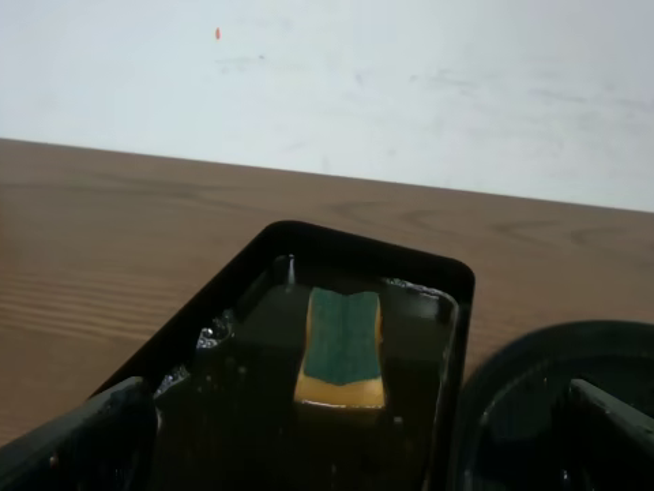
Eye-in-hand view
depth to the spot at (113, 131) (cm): 60.8
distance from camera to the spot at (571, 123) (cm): 53.9
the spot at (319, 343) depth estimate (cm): 29.3
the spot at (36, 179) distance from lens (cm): 53.6
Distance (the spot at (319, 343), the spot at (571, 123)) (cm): 45.6
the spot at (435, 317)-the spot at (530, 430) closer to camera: spot at (530, 430)
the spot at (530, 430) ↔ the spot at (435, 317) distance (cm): 11.3
